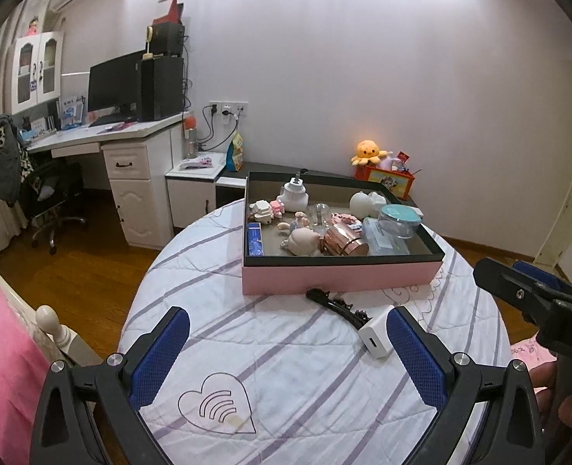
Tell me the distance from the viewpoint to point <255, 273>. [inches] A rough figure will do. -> I'd say 10 inches.
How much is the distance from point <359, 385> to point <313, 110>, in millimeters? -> Somewhere around 1418 millimeters.
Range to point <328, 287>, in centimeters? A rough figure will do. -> It's roughly 28 centimeters from the lens.
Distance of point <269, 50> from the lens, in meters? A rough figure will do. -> About 1.09 meters.
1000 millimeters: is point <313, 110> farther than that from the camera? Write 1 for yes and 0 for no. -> 1
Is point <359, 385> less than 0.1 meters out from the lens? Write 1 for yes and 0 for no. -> 0
